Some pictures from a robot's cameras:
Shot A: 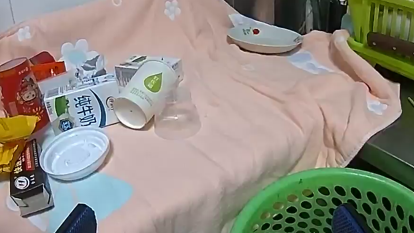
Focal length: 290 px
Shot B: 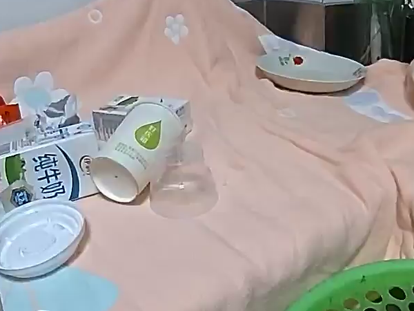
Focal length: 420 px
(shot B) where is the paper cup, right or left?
left
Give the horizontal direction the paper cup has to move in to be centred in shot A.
right
